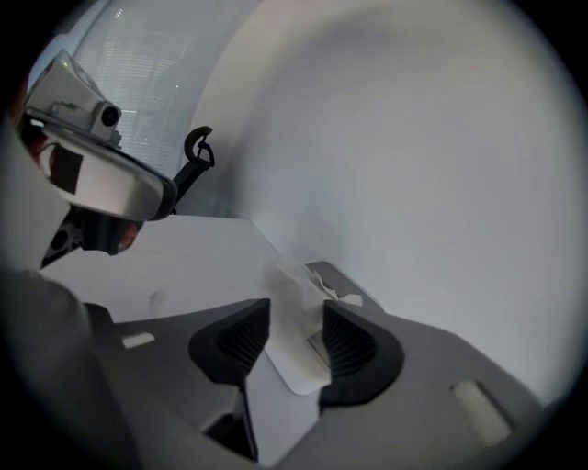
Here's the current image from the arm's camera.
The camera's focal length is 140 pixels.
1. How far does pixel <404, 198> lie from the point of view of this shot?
About 14.2 cm
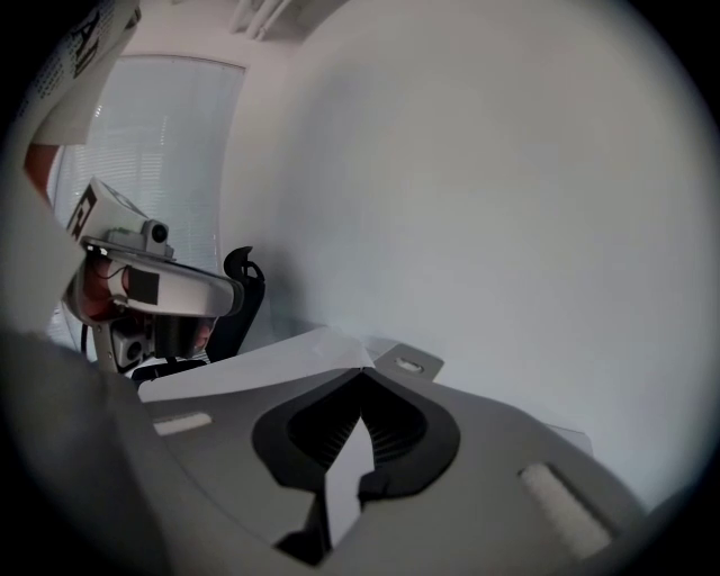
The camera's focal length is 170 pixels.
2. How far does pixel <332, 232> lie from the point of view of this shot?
About 52.0 cm
